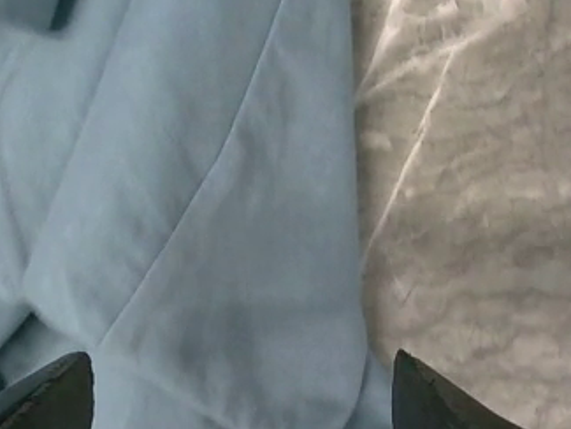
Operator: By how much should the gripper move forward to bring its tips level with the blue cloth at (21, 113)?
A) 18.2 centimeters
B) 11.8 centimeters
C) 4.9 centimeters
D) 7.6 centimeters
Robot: D) 7.6 centimeters
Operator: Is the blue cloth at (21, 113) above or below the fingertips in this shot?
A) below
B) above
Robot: B) above
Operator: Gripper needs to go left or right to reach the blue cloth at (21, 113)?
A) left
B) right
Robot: A) left
